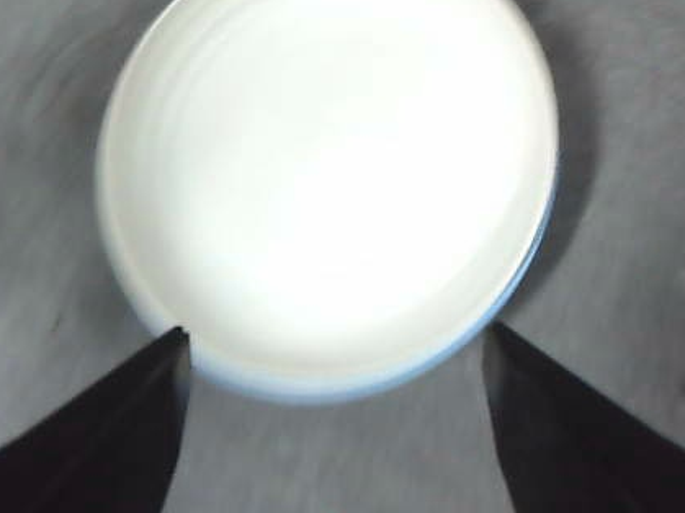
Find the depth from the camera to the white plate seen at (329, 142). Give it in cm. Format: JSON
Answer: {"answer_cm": 33.5}
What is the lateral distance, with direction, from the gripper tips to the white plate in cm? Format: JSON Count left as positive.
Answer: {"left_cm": 0.2}
